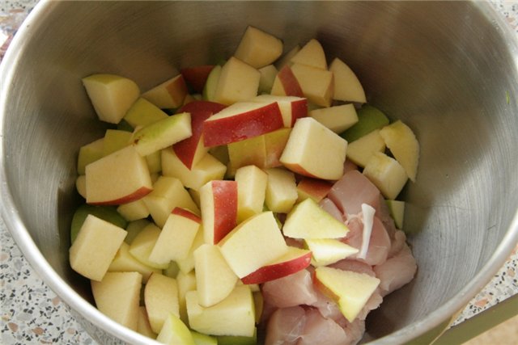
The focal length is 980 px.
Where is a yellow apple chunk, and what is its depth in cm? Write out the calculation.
Pixel: (253, 244)
Endpoints: (228, 263), (278, 225)
Size in pixels = √((278 - 228)² + (263 - 225)²) = 63 px
Real size ≈ 2.8 cm
Distance from the camera = focal length × real size / size in pixels = 980 × 2.8 / 63 = 43.6 cm
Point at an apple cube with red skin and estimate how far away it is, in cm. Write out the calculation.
Pixel: (241, 123)
Endpoints: (203, 133), (280, 112)
Size in pixels = √((280 - 203)² + (133 - 112)²) = 80 px
Real size ≈ 3.8 cm
Distance from the camera = focal length × real size / size in pixels = 980 × 3.8 / 80 = 46.5 cm
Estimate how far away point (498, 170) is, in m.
0.442
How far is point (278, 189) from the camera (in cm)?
46.9
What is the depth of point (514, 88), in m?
0.432
